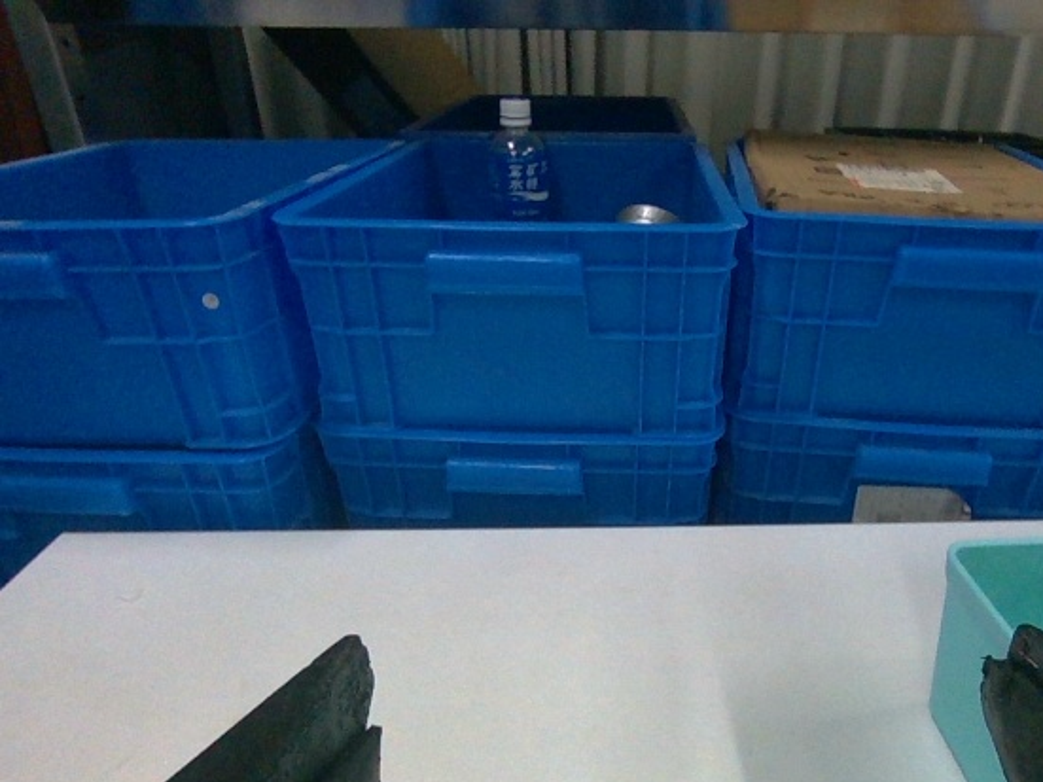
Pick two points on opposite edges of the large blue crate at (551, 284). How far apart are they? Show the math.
Actual size ≈ 29.0 cm
Edge pixels: (301, 282), (726, 287)
Apparent size = √((726 − 301)² + (287 − 282)²) = 425 px
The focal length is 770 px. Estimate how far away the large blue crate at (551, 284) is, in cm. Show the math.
Depth = focal length × actual size / apparent size = 770 × 29.0 / 425 = 52.5 cm
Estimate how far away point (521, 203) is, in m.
0.799
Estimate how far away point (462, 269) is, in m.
0.499
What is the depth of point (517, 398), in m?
0.567
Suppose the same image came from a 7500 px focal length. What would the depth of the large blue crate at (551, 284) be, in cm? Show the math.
Depth = focal length × actual size / apparent size = 7500 × 29.0 / 425 = 511.8 cm
